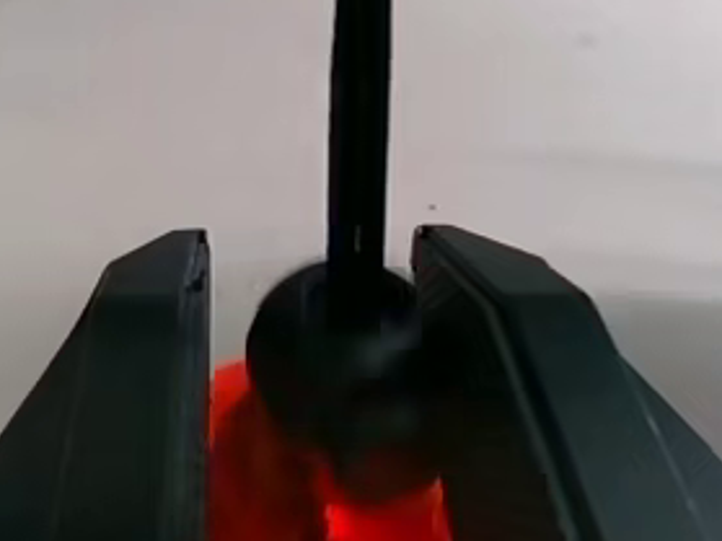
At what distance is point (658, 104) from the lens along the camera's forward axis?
417 millimetres

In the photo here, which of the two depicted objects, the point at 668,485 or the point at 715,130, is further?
the point at 715,130

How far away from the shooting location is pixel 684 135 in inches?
15.72

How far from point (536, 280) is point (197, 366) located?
0.093 ft

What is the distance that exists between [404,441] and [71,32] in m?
0.402

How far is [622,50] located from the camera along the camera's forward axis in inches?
17.84

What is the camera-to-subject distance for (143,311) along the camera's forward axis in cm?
7.9

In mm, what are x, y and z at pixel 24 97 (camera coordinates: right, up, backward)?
(-138, 71, -404)

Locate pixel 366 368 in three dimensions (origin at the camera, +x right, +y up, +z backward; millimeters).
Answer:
(0, -9, -93)

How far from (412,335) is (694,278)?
255mm

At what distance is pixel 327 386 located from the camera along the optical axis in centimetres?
9.3

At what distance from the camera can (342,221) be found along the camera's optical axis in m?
0.098

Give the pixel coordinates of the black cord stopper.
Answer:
(340, 353)

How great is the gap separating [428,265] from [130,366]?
32 millimetres

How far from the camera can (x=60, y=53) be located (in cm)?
43.4

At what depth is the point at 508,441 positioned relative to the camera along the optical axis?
0.246 feet
